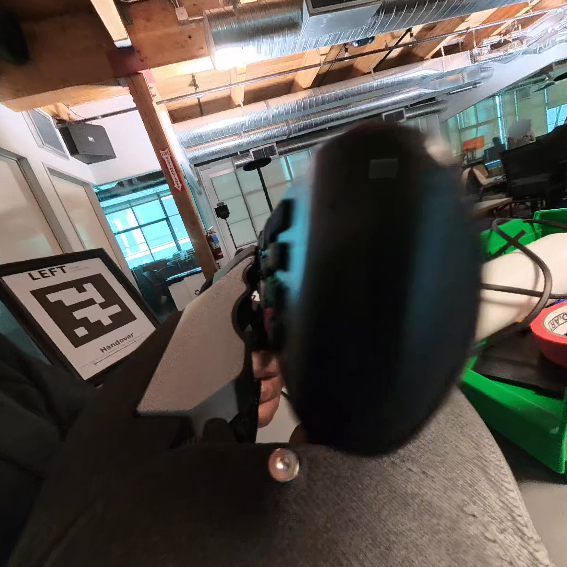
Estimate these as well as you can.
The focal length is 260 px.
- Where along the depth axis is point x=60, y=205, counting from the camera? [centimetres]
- Looks like 287.9 cm.
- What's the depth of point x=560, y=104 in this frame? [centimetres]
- Depth: 483.3 cm.
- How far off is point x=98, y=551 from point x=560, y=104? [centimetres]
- Close to 777.9 cm.
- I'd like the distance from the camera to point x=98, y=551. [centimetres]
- Somewhere near 4.0 cm.
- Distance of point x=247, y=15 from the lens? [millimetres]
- 2196 mm or so.
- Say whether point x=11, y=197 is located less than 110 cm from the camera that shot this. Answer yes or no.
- No
